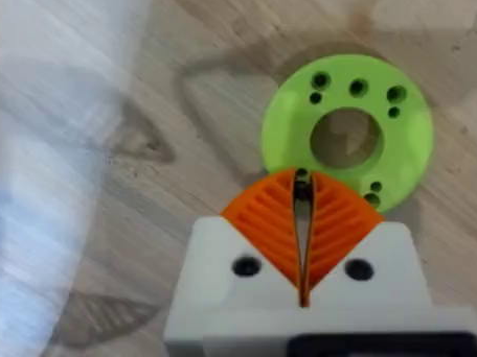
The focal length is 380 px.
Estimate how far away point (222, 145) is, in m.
0.22
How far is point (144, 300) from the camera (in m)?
0.25
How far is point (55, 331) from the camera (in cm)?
25.5
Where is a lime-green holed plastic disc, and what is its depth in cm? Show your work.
Pixel: (345, 80)
Endpoints: (273, 97), (430, 153)
Span in the image = √((430 − 273)² + (153 − 97)²) = 167 px
True span ≈ 8.9 cm
Depth = focal length × true span / span in the image = 380 × 8.9 / 167 = 20.3 cm
